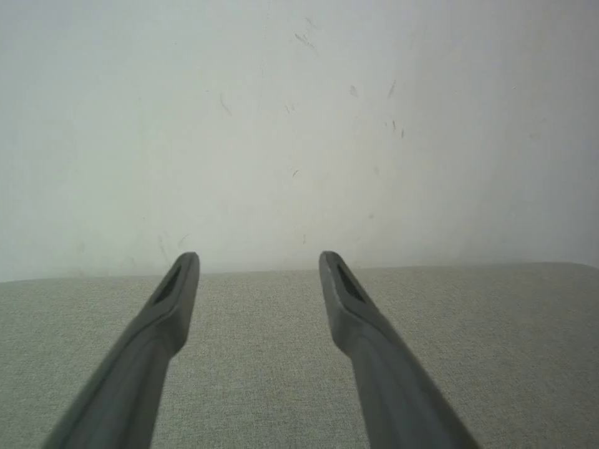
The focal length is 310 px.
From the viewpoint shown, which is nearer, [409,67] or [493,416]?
[493,416]

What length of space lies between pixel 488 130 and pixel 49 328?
0.714 meters

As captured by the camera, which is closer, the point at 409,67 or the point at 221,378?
the point at 221,378

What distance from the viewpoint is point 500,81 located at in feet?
1.728

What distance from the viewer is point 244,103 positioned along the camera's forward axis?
18.19 inches

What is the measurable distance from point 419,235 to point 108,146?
588 millimetres

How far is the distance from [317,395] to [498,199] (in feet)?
1.880

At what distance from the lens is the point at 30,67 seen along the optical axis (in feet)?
1.236

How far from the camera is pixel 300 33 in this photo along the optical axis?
1.433 feet

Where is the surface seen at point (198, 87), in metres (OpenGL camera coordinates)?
(-0.150, 0.203, -0.437)

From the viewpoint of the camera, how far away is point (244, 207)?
0.543 metres

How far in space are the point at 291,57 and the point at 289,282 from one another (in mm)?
325

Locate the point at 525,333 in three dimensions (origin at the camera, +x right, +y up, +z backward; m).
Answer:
(0.229, -0.112, -0.332)

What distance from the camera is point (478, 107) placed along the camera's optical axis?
21.35 inches

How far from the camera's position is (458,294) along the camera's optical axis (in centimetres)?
39.3

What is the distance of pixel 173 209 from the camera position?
518 mm

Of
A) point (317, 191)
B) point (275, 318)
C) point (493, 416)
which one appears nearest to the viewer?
point (493, 416)

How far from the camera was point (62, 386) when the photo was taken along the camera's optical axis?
245 millimetres

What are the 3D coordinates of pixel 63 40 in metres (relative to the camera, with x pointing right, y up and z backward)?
(-0.320, 0.251, -0.372)

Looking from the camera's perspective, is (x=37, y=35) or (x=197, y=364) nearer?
(x=197, y=364)

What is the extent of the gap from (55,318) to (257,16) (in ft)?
1.528

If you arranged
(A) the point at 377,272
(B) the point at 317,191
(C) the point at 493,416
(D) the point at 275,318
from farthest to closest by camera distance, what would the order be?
(B) the point at 317,191, (A) the point at 377,272, (D) the point at 275,318, (C) the point at 493,416

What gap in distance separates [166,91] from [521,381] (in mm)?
530
